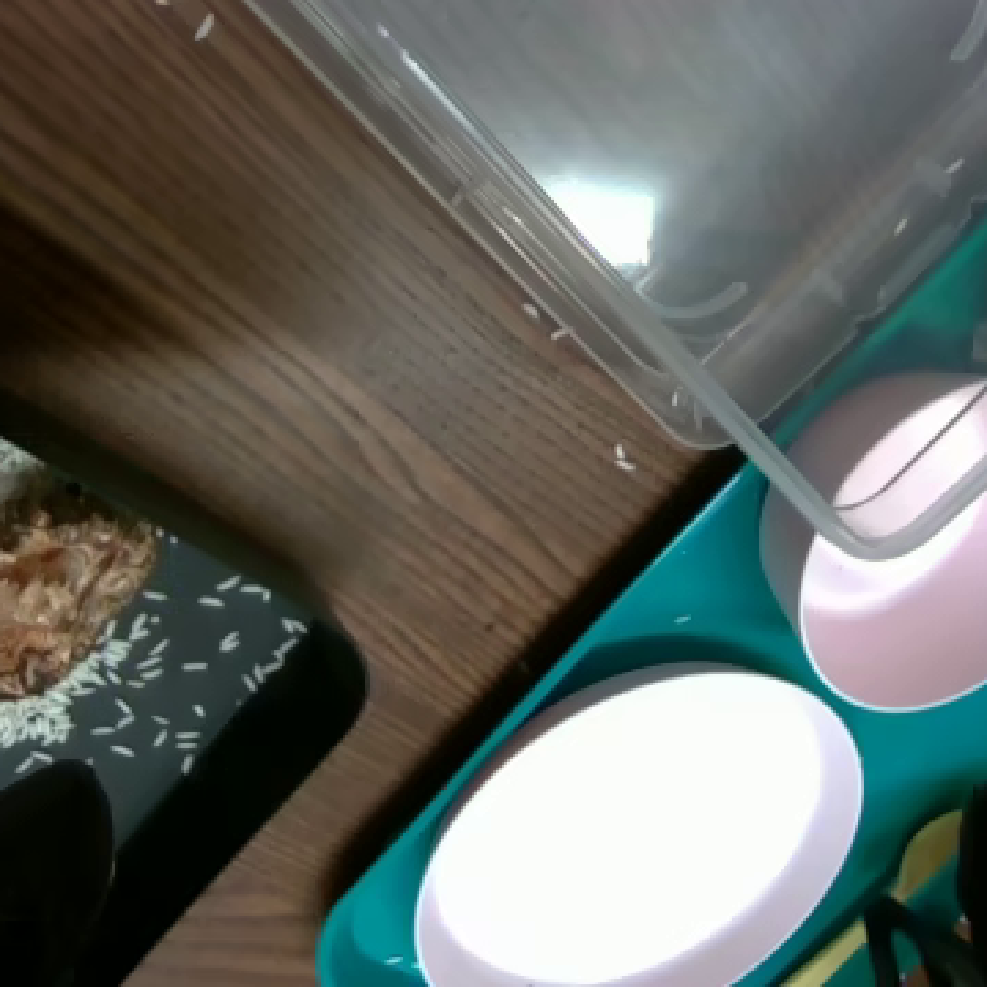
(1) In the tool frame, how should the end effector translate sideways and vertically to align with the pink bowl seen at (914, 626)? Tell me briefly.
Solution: Move 5.6 inches to the right and 4.6 inches down.
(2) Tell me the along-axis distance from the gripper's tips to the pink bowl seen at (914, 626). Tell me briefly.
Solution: About 8.1 inches, forward only.
